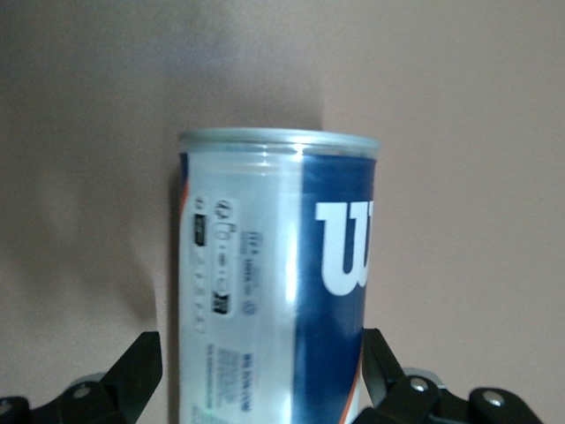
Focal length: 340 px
(1) The can @ 273,275, left or right of the fingertips, and how much? I need it in millimetres. No need to be exact.
Solution: Right 7 millimetres
(2) How far should the fingers shift up or down, in the wrist frame, to be in line with the can @ 273,275? I need it in millimetres. No need to be exact.
Solution: Up 44 millimetres
